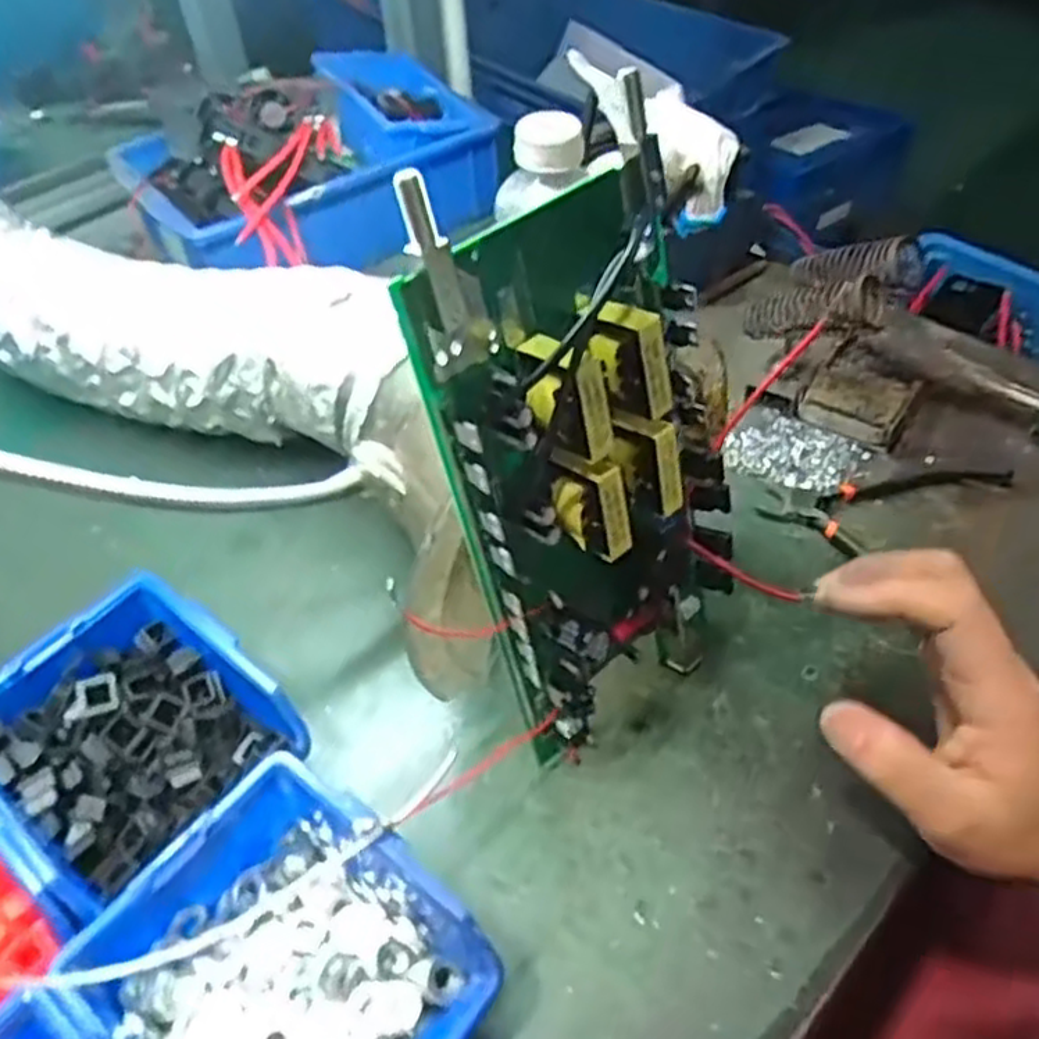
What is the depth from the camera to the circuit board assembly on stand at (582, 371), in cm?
40.0
